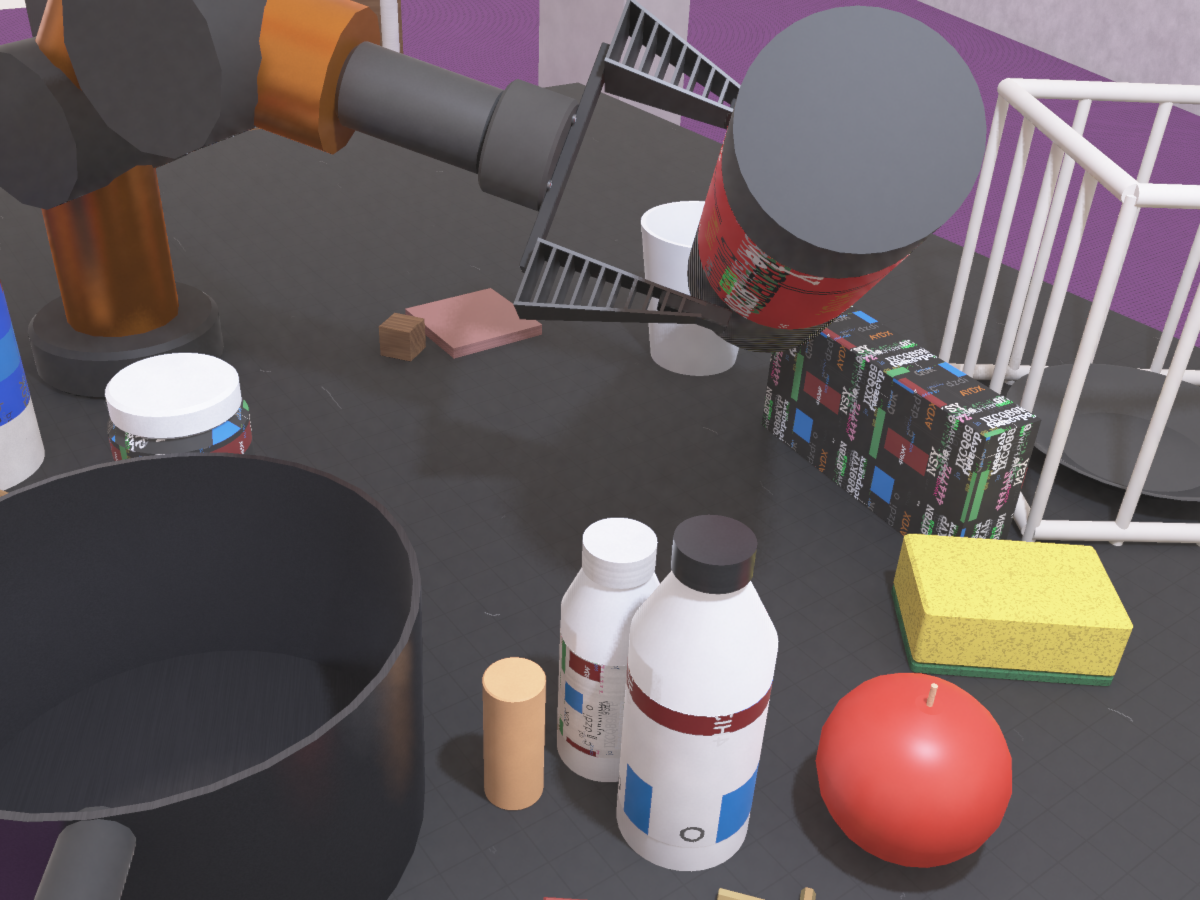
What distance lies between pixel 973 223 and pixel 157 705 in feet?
1.892

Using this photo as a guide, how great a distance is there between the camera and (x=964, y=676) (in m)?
0.569

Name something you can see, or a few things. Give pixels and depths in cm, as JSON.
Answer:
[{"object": "cylinder", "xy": [513, 732], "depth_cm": 46.2}, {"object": "box", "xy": [901, 429], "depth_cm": 64.6}]

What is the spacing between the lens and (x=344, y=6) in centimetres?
53.6

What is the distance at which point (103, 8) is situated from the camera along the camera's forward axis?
1.699 feet

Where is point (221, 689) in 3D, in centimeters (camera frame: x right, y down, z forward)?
(-17.7, 11.2, 53.5)

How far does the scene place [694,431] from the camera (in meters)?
0.756

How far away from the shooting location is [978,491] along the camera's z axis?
0.612 m

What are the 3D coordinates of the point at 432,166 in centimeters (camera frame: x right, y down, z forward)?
(-17.2, -29.1, 117.3)

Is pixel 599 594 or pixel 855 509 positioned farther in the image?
pixel 855 509

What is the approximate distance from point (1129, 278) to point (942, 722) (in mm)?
2436

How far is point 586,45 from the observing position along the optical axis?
281.2 cm

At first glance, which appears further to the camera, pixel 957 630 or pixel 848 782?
pixel 957 630

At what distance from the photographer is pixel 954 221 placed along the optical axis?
2.838 m

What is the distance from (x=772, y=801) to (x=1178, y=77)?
404.6cm

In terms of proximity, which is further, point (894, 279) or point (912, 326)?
point (894, 279)

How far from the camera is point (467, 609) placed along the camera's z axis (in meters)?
0.596

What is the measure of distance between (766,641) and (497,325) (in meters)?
0.484
